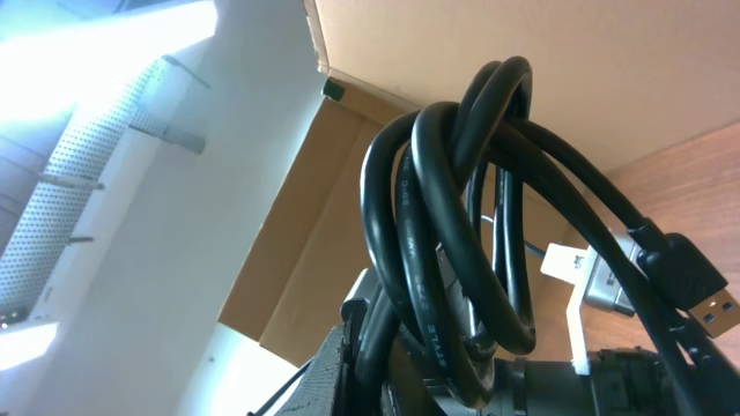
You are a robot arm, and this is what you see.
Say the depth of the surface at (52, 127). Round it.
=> 1.7 m
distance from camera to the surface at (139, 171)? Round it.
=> 2.5 m
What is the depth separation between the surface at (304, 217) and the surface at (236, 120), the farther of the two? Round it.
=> 1.5 m
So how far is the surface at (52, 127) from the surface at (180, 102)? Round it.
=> 0.9 m
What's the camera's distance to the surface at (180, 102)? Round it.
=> 2.5 m
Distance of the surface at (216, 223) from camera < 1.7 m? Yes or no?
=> No
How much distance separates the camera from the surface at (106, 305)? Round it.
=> 2.5 m
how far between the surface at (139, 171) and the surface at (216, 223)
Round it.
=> 0.6 m
